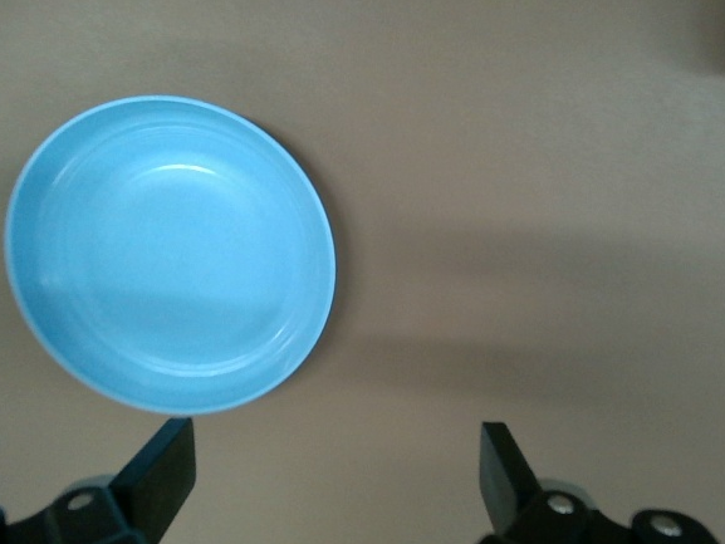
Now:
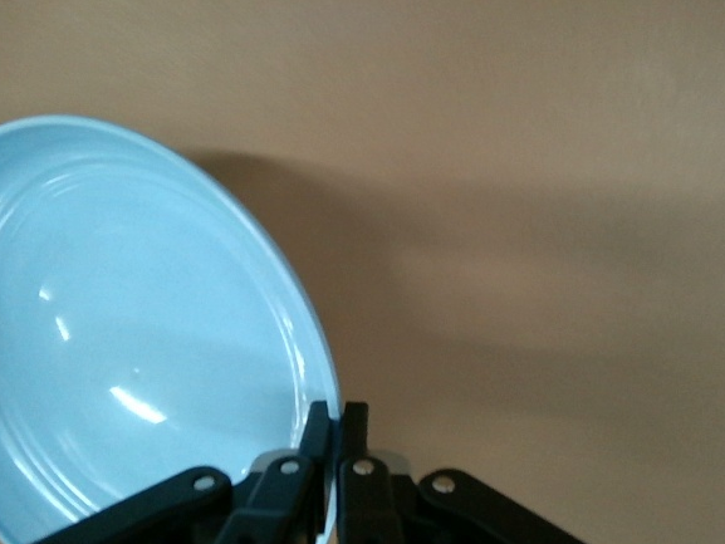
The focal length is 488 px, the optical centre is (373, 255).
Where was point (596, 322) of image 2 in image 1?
[485, 211]
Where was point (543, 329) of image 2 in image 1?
[444, 218]
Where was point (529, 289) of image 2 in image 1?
[432, 184]
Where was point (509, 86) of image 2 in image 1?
[407, 23]
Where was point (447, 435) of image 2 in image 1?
[374, 310]
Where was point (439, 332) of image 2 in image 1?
[363, 221]
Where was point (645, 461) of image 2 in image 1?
[532, 329]
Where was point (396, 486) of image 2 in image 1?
on the gripper
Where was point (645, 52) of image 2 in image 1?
out of view
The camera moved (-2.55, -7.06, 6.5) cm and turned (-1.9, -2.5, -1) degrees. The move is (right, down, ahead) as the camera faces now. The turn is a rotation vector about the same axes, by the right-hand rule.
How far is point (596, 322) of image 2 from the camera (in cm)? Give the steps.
Same point in image 1: (485, 211)
Lens distortion: small
Without the rotation = (485, 211) rotated by (1.9, 2.5, 1) degrees = (509, 196)
Disparity in y = 196 - 322 = -126 px
Pixels from centre = 196 - 255 = -59 px
Depth = (focal length · move down - pixels from centre · move ahead) / disparity = (488 · (-7.06) - (-59) · 6.5) / (-126) = (-3445.28 - (-383.5)) / (-126) = -3061.78 / (-126) = 24.3 cm
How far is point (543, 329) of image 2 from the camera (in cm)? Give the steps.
Same point in image 1: (444, 218)
Lens distortion: small
Without the rotation = (444, 218) rotated by (1.9, 2.5, 1) degrees = (467, 203)
Disparity in y = 203 - 329 = -126 px
Pixels from centre = 203 - 255 = -52 px
Depth = (focal length · move down - pixels from centre · move ahead) / disparity = (488 · (-7.06) - (-52) · 6.5) / (-126) = (-3445.28 - (-338)) / (-126) = -3107.28 / (-126) = 24.7 cm
